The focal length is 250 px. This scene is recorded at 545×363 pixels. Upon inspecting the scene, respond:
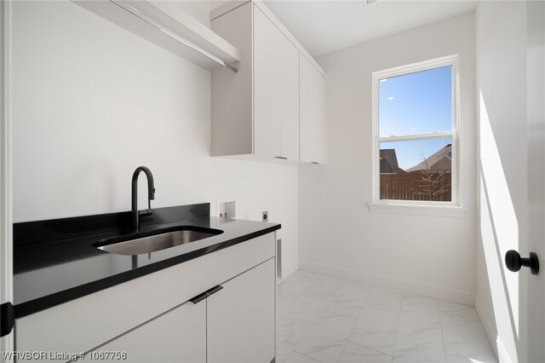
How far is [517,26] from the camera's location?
130 cm

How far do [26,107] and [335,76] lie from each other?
289 centimetres

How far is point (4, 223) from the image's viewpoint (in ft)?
1.47

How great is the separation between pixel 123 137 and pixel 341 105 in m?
2.44

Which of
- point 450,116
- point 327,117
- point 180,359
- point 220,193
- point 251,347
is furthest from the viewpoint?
point 327,117

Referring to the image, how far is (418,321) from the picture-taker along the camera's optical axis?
82.4 inches

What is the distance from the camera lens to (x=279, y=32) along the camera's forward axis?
6.68ft

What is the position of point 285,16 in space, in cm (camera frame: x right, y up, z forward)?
(13, 160, 240)

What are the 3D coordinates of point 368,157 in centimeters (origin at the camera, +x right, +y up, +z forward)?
(110, 28, 284)

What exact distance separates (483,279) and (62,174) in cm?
303

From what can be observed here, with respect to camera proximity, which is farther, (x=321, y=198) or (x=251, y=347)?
(x=321, y=198)

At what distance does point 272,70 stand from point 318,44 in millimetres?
1329

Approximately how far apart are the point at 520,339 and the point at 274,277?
1279mm

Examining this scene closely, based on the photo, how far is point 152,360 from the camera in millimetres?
826

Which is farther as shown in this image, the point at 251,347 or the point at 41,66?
the point at 251,347

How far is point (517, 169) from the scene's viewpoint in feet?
4.28

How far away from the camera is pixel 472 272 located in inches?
93.2

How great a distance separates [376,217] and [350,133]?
40.6 inches

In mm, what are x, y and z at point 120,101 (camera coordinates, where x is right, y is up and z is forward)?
(-845, 442, 1373)

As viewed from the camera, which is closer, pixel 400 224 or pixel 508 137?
pixel 508 137

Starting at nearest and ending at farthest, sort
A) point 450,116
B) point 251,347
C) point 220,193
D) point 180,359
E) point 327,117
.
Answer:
point 180,359 → point 251,347 → point 220,193 → point 450,116 → point 327,117

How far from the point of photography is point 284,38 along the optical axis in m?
2.12

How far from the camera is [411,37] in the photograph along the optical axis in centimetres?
265
